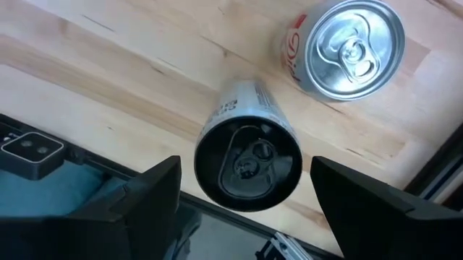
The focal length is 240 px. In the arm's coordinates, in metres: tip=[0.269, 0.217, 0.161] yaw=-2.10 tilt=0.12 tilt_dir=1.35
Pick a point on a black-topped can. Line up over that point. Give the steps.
Black-topped can: at (248, 151)
Spot straight below the gripper: (252, 164)
Gap right in the image: about -0.002 m
Gap up in the image: about 0.007 m
Image right, in the arm's axes = (cos(yaw), sin(yaw)) = (cos(-2.10), sin(-2.10)) = (-0.505, -0.863)
Image up, in the arm's axes = (-sin(yaw), cos(yaw)) = (0.863, -0.505)
Move = gap right * image right + gap up * image up = -0.002 * (-0.505, -0.863) + 0.007 * (0.863, -0.505) = (0.007, -0.002) m
Goal = tip + move = (0.269, 0.217) + (0.007, -0.002) = (0.276, 0.215) m
Distance to move = sqrt(0.007^2 + (-0.002)^2) = 0.007 m
Lined up before moving (within 0.02 m)? 0.007 < 0.02, so yes
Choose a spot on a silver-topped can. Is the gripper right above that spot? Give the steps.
Silver-topped can: at (344, 48)
Spot straight below the gripper: (252, 164)
Gap right in the image: about 0.047 m
Gap up in the image: about 0.051 m
Image right, in the arm's axes = (cos(yaw), sin(yaw)) = (cos(-2.10), sin(-2.10)) = (-0.505, -0.863)
Image up, in the arm's axes = (-sin(yaw), cos(yaw)) = (0.863, -0.505)
Move = gap right * image right + gap up * image up = 0.047 * (-0.505, -0.863) + 0.051 * (0.863, -0.505) = (0.020, -0.066) m
Goal = tip + move = (0.269, 0.217) + (0.020, -0.066) = (0.289, 0.151) m
Distance to move = sqrt(0.020^2 + (-0.066)^2) = 0.069 m
Lined up (within 0.02 m)? 0.069 >= 0.02, so no
